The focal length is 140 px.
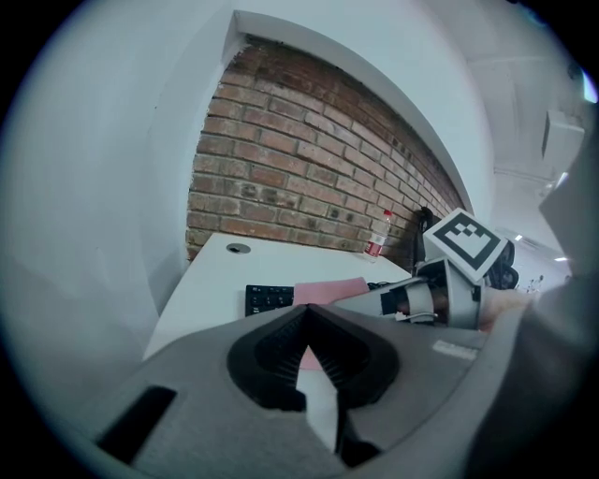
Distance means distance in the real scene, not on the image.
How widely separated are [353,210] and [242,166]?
44.9cm

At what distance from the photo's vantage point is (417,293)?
0.10 meters

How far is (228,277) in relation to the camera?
0.844 ft

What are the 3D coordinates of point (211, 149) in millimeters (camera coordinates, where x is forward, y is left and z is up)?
(337, 275, 268)

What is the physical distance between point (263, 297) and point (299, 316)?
125 mm

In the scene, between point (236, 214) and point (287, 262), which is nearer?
point (287, 262)

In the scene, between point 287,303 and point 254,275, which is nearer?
point 287,303

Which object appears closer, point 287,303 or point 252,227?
point 287,303

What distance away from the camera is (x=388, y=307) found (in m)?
0.11

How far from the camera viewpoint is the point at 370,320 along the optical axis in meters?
0.08

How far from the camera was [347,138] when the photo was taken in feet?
1.50

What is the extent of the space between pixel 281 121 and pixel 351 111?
0.930ft

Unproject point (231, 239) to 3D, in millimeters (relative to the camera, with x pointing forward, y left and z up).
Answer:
(411, 222, -4)

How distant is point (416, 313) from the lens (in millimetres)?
94

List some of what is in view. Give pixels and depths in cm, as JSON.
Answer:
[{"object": "cloth", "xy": [328, 290], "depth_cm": 16.6}]

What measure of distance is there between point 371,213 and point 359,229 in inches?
3.61

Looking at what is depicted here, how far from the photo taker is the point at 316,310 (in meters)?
0.10

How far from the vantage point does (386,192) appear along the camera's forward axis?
1.964 ft
